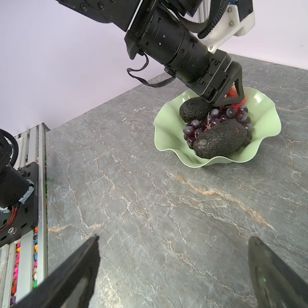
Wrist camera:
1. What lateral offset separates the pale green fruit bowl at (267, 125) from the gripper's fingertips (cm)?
Probably 16.5 cm right.
